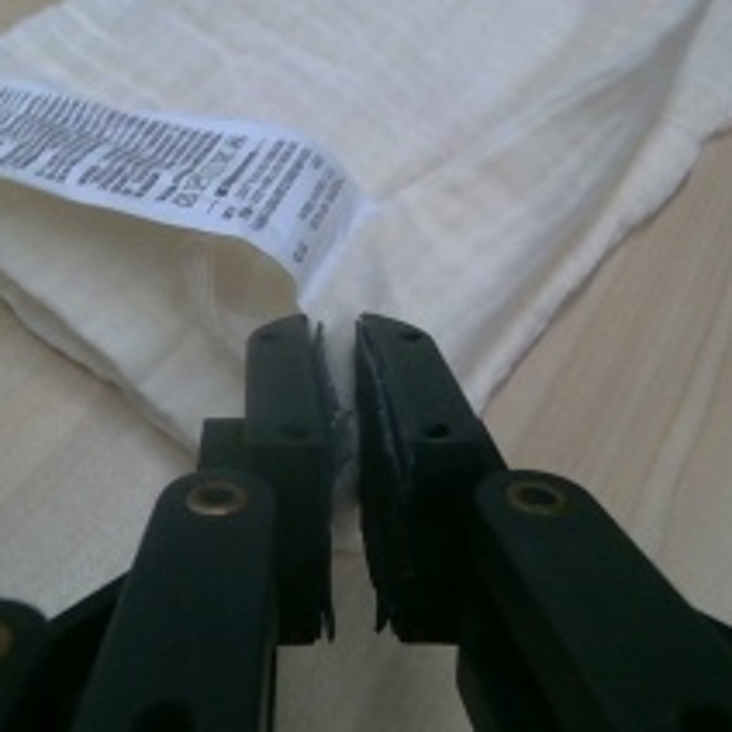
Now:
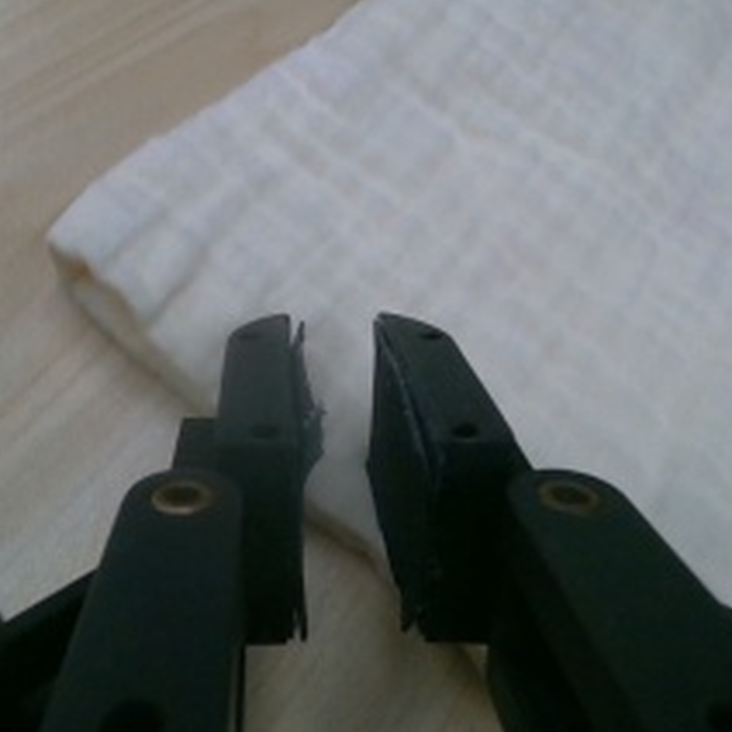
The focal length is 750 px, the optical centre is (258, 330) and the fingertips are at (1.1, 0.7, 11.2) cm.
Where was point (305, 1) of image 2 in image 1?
out of view
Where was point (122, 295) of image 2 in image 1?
out of view
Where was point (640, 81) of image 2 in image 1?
[396, 6]
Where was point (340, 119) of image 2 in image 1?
[115, 41]
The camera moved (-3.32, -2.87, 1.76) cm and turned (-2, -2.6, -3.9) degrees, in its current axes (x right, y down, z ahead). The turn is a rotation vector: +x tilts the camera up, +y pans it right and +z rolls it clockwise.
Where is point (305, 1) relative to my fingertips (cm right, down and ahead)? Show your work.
In image 1: out of view, so can't triangulate
Depth: about 16.7 cm
Right of the camera = (x - centre x) * depth / focal length = (305 - 258) * 16.7 / 750 = 1.0 cm
Down from the camera = (y - centre y) * depth / focal length = (1 - 330) * 16.7 / 750 = -7.3 cm
Offset = (right, down, depth) - fingertips = (1.0, -7.3, 16.7) - (1.1, 0.7, 11.2) = (-0.1, -8.0, 5.5) cm
Between the fingers? no
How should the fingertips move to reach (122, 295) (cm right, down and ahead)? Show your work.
In image 1: out of view, so can't triangulate
Depth: about 10.8 cm
Right of the camera = (x - centre x) * depth / focal length = (122 - 258) * 10.8 / 750 = -2.0 cm
Down from the camera = (y - centre y) * depth / focal length = (295 - 330) * 10.8 / 750 = -0.5 cm
Offset = (right, down, depth) - fingertips = (-2.0, -0.5, 10.8) - (1.1, 0.7, 11.2) = (-3.1, -1.2, -0.4) cm
Between the fingers? maybe
